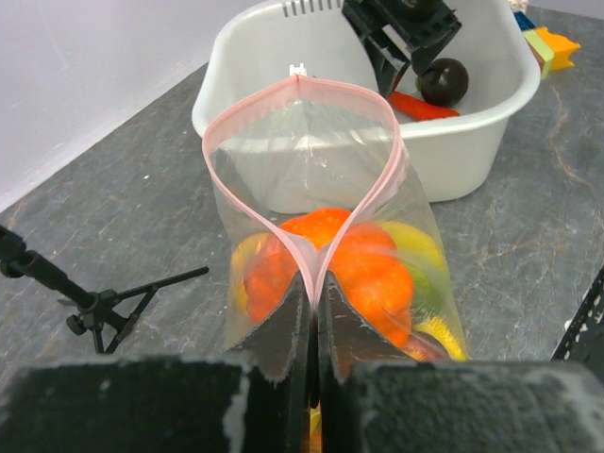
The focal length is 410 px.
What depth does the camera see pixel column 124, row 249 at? Approximately 21.1 in.
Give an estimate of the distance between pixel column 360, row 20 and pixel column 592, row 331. Around 15.5 in, point to point.
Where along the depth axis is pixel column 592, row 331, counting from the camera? It's roughly 14.1 in from the lens.
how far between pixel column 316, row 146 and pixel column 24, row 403 About 7.7 in apart.
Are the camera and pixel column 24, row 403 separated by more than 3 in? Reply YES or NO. NO
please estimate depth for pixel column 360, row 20 17.6 in.
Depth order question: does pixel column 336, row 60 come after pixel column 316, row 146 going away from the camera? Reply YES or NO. YES
